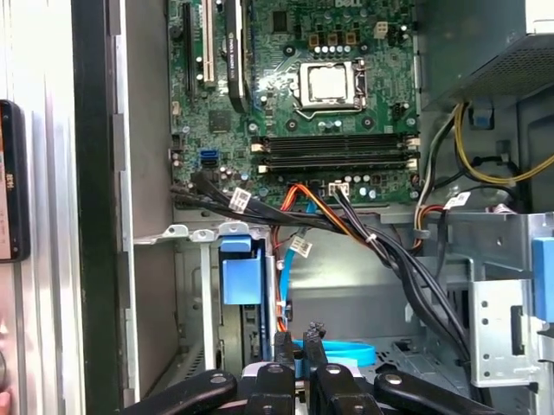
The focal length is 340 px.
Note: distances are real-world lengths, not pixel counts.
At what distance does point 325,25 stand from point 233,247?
0.858ft

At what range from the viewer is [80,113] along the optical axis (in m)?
0.18

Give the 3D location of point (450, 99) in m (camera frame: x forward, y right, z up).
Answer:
(0.317, 0.162, 0.104)

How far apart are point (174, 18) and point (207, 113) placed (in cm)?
10.2

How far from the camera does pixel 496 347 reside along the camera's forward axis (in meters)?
0.19

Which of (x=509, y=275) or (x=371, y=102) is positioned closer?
(x=509, y=275)

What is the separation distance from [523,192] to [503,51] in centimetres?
17.2

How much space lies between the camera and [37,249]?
1.174ft

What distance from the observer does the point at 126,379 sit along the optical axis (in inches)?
7.36

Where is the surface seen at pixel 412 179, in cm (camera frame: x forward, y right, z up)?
(33.5, 13.3, 3.1)

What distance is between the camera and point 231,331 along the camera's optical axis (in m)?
0.20

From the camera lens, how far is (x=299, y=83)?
0.34m

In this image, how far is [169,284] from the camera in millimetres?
324

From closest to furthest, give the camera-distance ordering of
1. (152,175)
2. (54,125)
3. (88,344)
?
(88,344), (152,175), (54,125)

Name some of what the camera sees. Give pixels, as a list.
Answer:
- light-blue flat cable (338, 353)

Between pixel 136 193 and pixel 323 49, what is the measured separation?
0.23 m

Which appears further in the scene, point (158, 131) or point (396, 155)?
point (396, 155)

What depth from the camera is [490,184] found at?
0.30 meters
